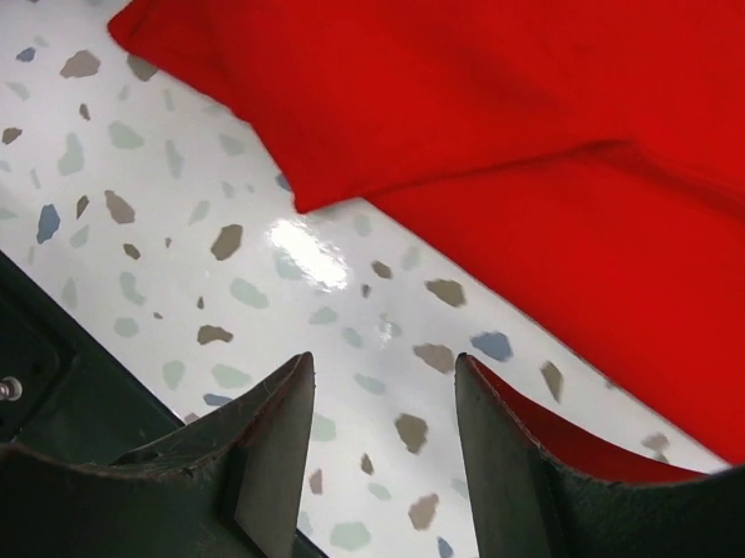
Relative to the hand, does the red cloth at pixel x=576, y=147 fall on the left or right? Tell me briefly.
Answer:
Looks like right.
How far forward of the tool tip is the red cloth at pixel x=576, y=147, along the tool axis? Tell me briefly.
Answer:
Close to 4.0 in.
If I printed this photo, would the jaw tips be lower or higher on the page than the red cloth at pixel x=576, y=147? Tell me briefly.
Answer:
In the photo, the jaw tips appear lower than the red cloth at pixel x=576, y=147.
